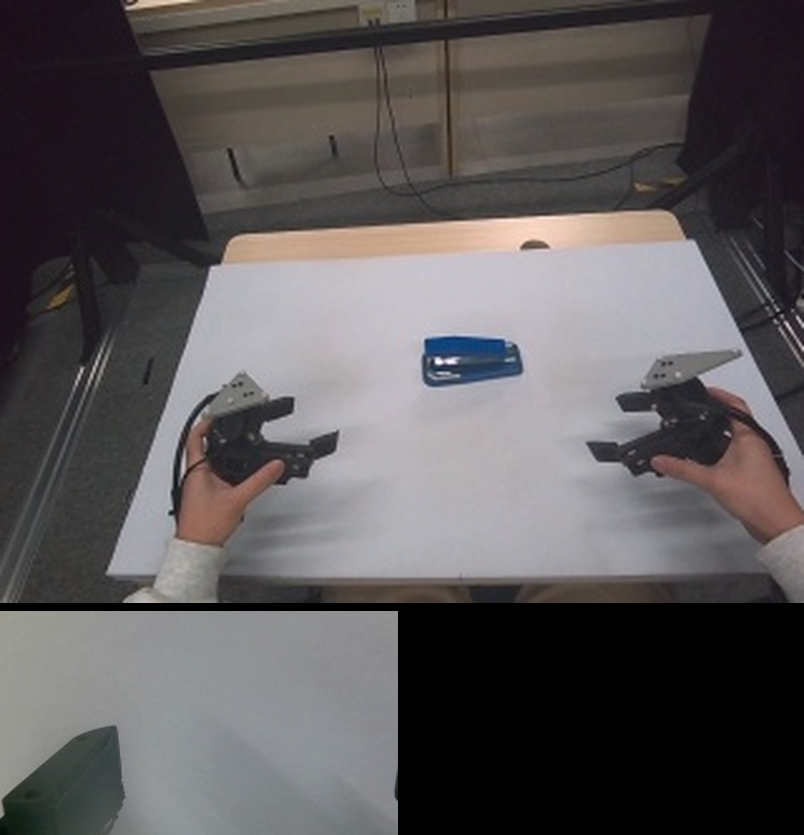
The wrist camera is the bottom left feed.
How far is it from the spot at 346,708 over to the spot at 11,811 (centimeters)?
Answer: About 12.4 cm, straight-line.
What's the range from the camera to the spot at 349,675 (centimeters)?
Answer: 14.7 cm, roughly.
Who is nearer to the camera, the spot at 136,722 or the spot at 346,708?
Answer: The spot at 346,708 is in front.
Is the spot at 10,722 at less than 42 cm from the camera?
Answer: Yes
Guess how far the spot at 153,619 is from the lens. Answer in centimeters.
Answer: 19.2 cm or so.
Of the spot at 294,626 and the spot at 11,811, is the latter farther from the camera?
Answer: No
